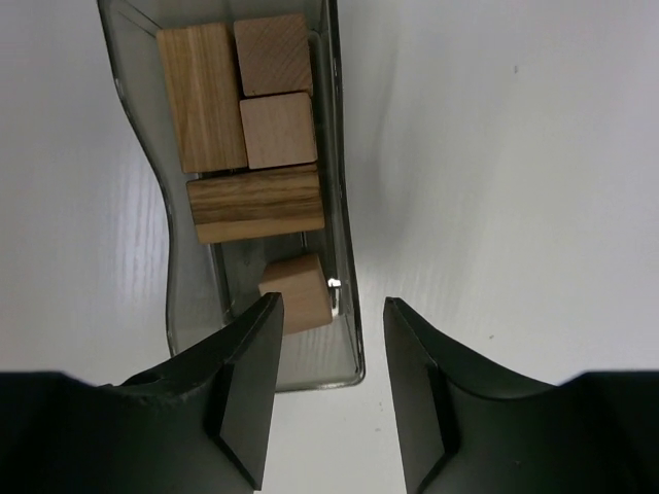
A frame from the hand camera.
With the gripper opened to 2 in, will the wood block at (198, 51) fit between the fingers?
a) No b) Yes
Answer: b
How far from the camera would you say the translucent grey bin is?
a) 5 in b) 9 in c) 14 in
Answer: b
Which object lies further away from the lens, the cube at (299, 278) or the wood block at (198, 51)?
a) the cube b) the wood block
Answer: a
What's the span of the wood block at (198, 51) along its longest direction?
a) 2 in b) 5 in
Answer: a
